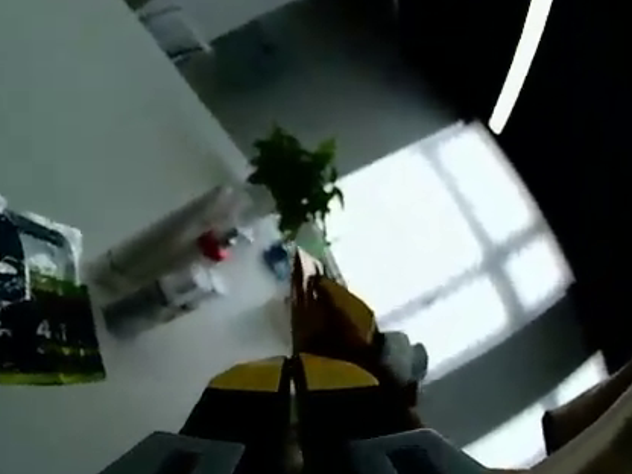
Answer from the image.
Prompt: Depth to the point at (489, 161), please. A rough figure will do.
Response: 8 feet.

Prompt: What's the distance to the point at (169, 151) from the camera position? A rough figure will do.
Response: 2 feet.

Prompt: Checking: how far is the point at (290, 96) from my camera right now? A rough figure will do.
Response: 9 feet.

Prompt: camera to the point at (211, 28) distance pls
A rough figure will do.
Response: 8 feet.

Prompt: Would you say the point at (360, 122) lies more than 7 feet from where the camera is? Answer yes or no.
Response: Yes.

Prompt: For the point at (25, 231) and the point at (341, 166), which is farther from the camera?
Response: The point at (341, 166).

